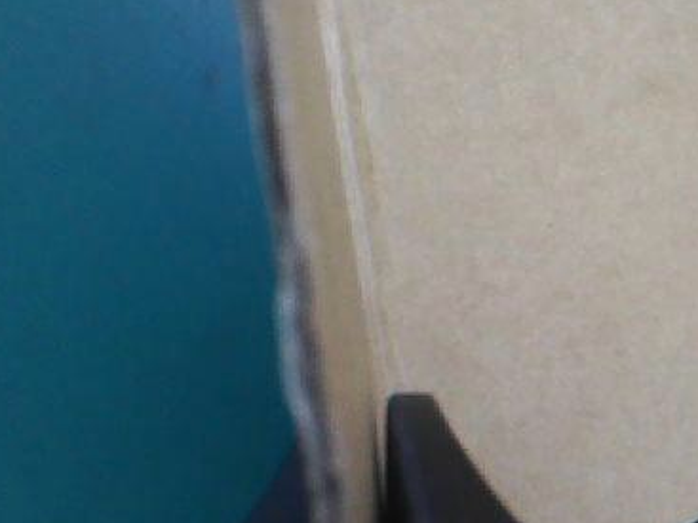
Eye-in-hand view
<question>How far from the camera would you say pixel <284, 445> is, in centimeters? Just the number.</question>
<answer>27.4</answer>
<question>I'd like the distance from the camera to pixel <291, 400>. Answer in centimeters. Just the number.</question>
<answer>27.1</answer>
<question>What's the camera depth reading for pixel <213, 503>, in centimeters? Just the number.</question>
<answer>27.9</answer>
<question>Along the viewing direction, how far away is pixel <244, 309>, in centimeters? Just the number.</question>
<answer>26.9</answer>
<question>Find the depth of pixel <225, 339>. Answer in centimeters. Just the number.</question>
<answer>27.1</answer>
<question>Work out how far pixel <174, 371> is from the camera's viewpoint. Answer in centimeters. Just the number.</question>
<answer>27.5</answer>
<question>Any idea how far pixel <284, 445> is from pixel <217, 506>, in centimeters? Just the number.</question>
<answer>2.8</answer>
